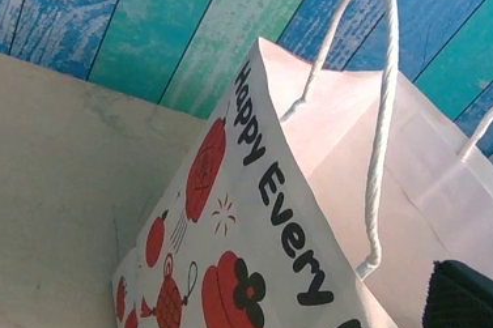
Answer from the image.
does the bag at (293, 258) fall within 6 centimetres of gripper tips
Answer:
no
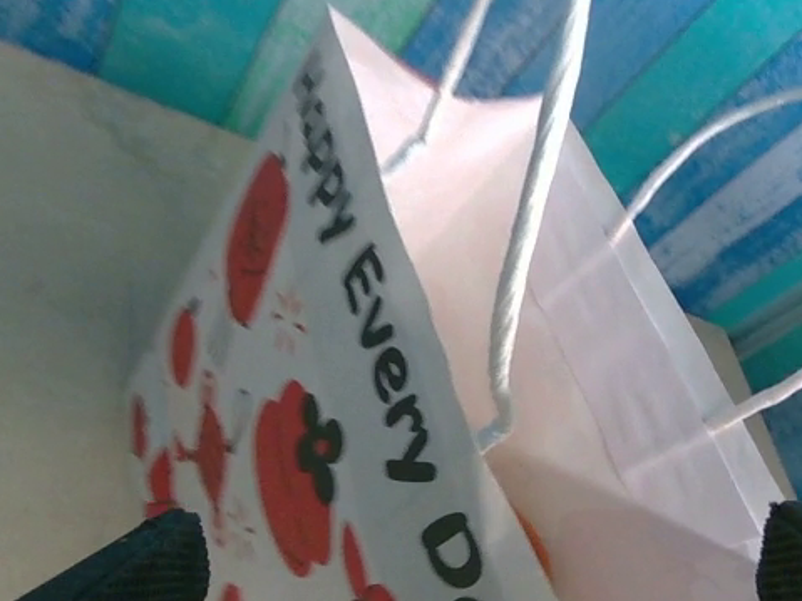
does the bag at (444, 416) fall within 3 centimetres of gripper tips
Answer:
no
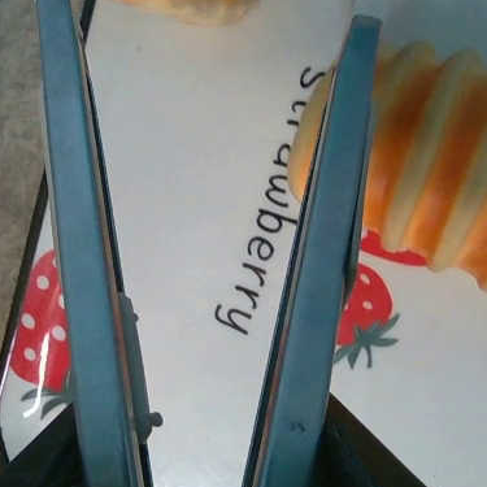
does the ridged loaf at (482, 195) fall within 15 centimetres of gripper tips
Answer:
yes
